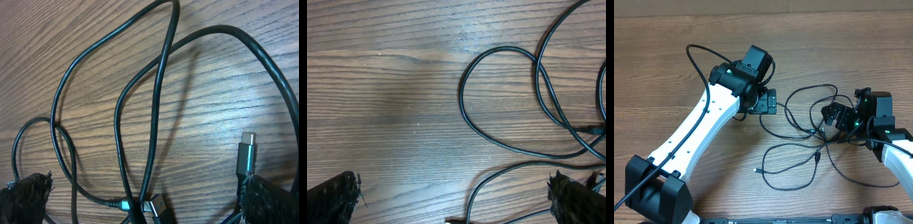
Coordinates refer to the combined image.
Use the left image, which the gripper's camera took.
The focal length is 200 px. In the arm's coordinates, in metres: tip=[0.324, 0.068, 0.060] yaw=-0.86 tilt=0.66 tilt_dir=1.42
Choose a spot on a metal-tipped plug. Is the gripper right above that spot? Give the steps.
Metal-tipped plug: pixel (246, 152)
Spot straight below the gripper: (191, 159)
Error right in the picture: about 0.040 m
Error up in the picture: about 0.010 m
Picture right, in the arm's axes = (cos(yaw), sin(yaw)) = (cos(-0.86), sin(-0.86)) = (0.652, -0.758)
Picture up, in the arm's axes = (-sin(yaw), cos(yaw)) = (0.758, 0.652)
Move = error right * picture right + error up * picture up = 0.040 * (0.652, -0.758) + 0.010 * (0.758, 0.652) = (0.034, -0.024) m
Goal = tip + move = (0.324, 0.068) + (0.034, -0.024) = (0.358, 0.044) m
Distance to move = sqrt(0.034^2 + (-0.024)^2) = 0.042 m
Lined up (within 0.02 m)? 0.042 >= 0.02, so no
